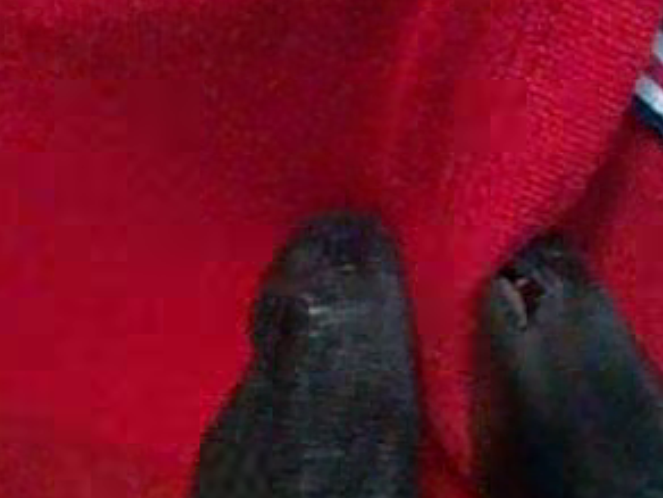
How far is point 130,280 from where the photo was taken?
11.1cm

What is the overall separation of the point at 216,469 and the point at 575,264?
3.7 cm

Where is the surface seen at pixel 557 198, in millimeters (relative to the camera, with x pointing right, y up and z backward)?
(21, 5, -83)

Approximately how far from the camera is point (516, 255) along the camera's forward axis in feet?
0.28

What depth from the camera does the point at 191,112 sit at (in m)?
0.10

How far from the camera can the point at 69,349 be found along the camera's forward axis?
120 millimetres

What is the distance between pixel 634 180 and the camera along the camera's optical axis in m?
0.10

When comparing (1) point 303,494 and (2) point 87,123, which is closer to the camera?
(1) point 303,494

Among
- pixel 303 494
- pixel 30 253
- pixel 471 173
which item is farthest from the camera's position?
pixel 30 253

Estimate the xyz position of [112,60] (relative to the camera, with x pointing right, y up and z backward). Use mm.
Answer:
(-22, 19, -94)

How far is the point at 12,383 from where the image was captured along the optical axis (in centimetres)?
12.5

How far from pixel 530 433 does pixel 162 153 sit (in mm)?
51

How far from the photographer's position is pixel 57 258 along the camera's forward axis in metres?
0.11

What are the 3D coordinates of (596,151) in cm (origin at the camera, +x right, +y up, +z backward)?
(2.4, 0.9, -8.3)

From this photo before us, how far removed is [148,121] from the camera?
0.321 feet

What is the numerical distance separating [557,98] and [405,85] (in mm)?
15

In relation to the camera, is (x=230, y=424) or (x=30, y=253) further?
(x=30, y=253)

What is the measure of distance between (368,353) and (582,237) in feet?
0.12

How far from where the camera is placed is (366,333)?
7.2cm

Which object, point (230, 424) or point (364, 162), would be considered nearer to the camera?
point (230, 424)

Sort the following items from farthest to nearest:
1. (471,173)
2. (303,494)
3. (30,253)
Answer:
1. (30,253)
2. (471,173)
3. (303,494)
